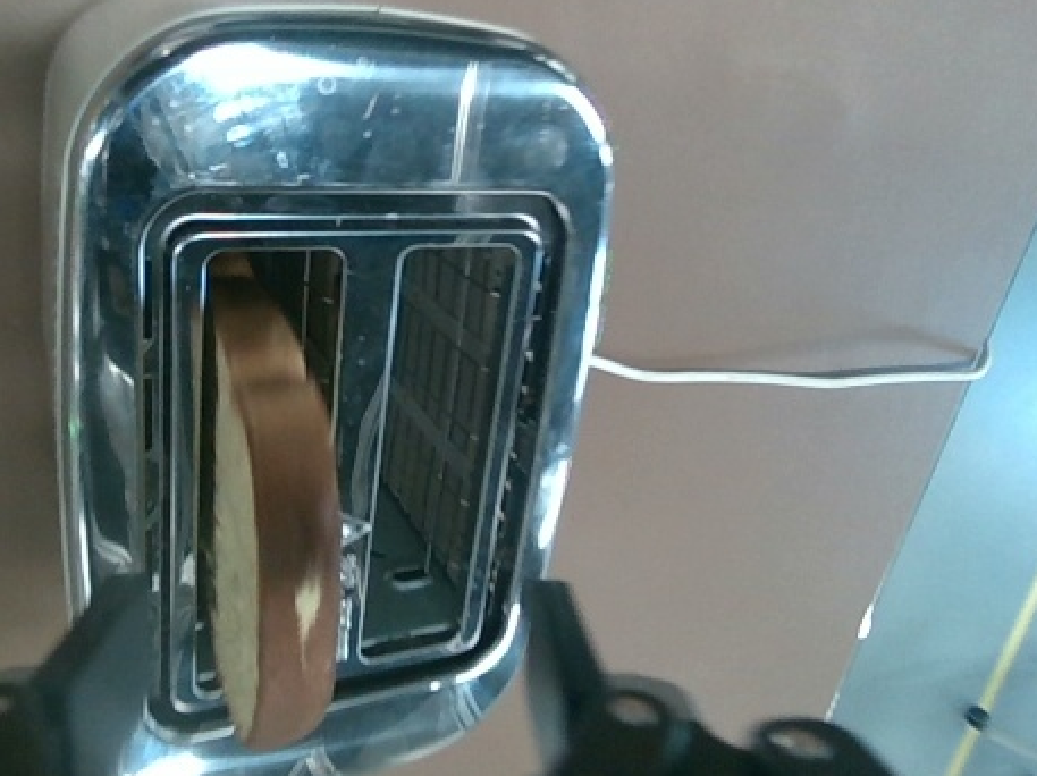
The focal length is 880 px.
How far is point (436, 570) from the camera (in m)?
0.316
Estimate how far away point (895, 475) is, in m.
0.675
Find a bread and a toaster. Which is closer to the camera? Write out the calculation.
Bread: pixel (271, 523), depth ≈ 17.5 cm
Toaster: pixel (330, 148), depth ≈ 21.9 cm
Compare the depths: 17.5 < 21.9
Closer: bread
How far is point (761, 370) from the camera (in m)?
0.578
